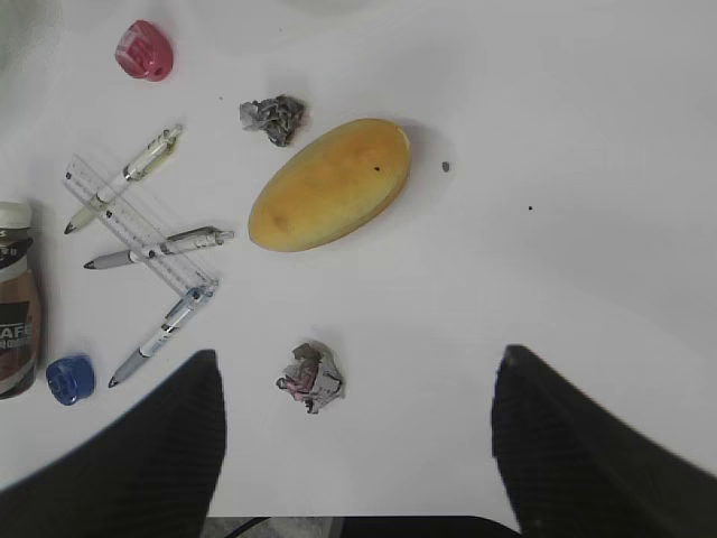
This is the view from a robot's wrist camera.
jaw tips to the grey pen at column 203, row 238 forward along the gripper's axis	28.8 cm
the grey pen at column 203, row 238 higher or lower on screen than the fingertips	higher
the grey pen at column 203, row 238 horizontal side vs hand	left
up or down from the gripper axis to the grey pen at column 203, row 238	down
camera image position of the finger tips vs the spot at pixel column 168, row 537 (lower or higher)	higher
